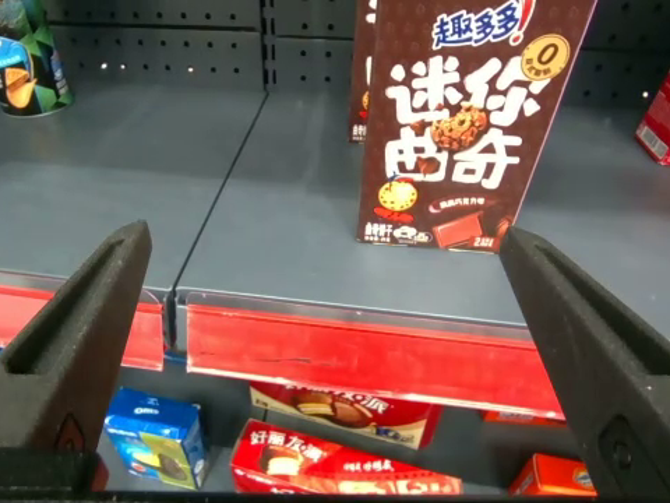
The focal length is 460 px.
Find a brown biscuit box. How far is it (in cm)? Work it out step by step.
Pixel: (473, 56)
Edges: (372, 111), (548, 127)
Apparent size = √((548 − 372)² + (127 − 111)²) = 177 px
True size ≈ 8.7 cm
Distance = focal length × true size ÷ apparent size = 460 × 8.7 ÷ 177 = 22.6 cm
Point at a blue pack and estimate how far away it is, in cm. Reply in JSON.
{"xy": [151, 425], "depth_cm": 49.6}
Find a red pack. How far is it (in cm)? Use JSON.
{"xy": [285, 463], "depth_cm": 48.7}
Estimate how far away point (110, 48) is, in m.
0.467
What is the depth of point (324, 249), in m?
0.288
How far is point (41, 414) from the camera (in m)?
0.066
